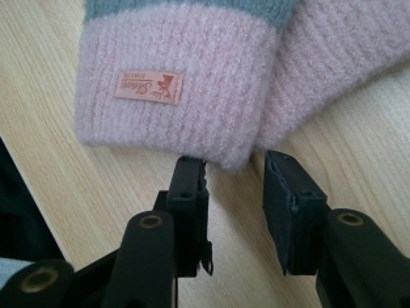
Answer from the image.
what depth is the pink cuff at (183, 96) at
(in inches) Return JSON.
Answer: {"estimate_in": 4.0}
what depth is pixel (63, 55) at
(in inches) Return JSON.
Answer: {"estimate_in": 5.5}
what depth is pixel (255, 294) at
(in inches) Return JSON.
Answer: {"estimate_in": 4.6}
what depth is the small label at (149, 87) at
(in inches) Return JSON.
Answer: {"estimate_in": 4.2}
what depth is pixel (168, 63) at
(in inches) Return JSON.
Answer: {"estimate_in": 4.1}
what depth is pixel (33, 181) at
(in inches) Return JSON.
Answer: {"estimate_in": 5.7}
